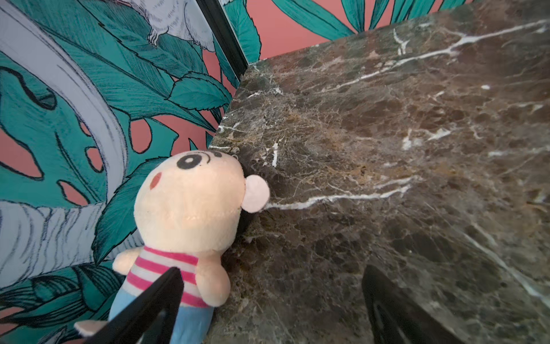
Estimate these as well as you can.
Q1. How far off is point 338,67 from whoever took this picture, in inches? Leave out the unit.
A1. 12.3

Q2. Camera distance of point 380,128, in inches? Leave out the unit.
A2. 8.8

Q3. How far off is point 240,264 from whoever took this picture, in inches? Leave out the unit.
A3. 7.9

